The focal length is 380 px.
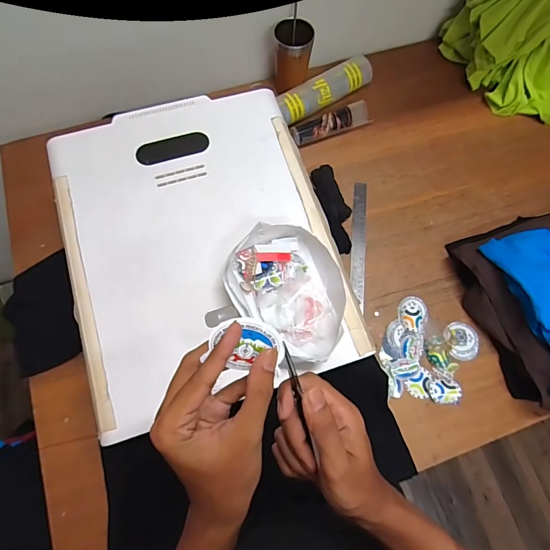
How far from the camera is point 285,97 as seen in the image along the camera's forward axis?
82.8 centimetres

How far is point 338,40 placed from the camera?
4.104 ft

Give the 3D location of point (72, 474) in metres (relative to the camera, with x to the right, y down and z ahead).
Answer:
(-0.338, 0.334, 0.638)

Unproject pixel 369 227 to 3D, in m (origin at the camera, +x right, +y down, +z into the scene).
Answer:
(0.198, -0.100, 0.796)

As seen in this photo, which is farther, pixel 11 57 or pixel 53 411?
pixel 11 57

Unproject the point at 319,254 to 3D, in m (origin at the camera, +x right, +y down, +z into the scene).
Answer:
(0.068, -0.032, 0.586)

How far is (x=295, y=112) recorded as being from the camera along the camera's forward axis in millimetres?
837

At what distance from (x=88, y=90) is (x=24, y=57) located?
0.531 feet

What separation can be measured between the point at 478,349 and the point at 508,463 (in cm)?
98.1

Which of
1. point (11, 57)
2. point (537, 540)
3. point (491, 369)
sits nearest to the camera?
point (491, 369)

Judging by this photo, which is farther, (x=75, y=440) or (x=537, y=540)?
(x=537, y=540)

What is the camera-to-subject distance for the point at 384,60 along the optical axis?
0.94m

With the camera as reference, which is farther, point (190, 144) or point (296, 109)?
point (296, 109)

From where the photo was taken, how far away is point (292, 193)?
2.047 ft

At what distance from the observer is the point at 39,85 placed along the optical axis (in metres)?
1.06

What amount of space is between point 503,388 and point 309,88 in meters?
0.73

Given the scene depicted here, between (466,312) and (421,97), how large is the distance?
0.53 m

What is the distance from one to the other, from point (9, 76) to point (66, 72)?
14.2cm

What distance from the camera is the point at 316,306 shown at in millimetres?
565

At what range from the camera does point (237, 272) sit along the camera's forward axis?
0.57 m

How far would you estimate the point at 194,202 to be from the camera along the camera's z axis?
0.61 meters

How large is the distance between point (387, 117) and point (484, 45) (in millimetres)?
254

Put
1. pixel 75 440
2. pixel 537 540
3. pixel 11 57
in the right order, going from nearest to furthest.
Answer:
pixel 75 440 → pixel 11 57 → pixel 537 540
